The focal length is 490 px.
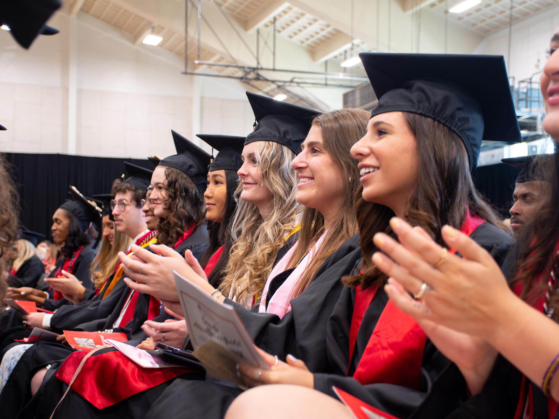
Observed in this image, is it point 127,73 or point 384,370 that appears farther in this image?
point 127,73

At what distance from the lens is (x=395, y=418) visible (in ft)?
3.66

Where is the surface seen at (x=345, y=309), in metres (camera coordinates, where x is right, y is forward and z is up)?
(0.22, 1.63, -0.33)

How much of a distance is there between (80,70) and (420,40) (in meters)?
8.27

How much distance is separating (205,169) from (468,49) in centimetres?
966

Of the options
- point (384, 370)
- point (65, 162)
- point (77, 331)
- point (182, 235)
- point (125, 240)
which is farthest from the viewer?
point (65, 162)

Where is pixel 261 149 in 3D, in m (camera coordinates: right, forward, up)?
(-0.10, 2.79, 0.34)

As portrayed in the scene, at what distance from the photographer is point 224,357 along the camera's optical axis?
1381 mm

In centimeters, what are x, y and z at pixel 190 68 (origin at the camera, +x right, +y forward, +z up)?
(-246, 1342, 388)

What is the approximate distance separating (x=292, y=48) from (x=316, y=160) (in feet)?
36.9

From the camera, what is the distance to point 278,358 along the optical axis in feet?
5.51

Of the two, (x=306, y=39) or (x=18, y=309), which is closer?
(x=18, y=309)

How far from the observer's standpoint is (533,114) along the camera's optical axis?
8708 millimetres

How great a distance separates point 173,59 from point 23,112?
13.3ft

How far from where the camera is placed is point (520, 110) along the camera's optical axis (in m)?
8.90

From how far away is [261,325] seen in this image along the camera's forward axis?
5.60 ft

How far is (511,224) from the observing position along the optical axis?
8.68ft

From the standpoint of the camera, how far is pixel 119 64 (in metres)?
12.8

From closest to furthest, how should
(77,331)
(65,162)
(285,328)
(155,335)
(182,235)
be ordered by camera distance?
(285,328), (155,335), (77,331), (182,235), (65,162)

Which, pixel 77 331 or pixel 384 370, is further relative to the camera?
pixel 77 331

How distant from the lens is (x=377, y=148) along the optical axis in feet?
5.23

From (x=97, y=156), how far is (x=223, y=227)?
34.0 feet

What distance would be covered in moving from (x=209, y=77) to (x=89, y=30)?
3.22 metres
